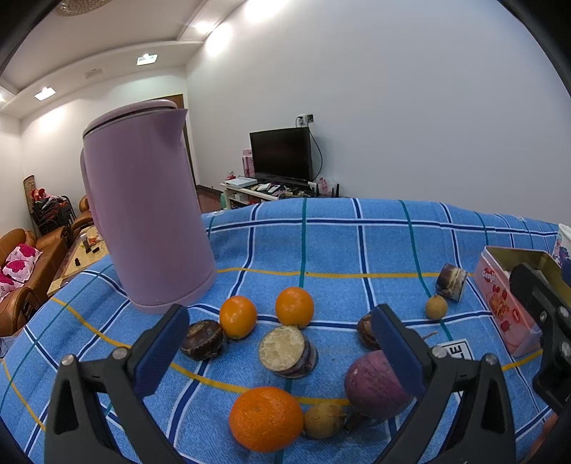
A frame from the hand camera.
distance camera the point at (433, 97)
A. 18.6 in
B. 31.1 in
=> B
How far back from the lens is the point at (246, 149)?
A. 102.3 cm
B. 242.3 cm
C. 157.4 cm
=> B
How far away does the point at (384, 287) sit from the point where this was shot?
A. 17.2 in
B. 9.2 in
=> B
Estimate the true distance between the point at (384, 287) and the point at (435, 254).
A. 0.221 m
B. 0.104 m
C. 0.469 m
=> B
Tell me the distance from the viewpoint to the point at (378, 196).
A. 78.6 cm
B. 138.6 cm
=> B
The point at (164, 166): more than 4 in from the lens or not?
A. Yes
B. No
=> A
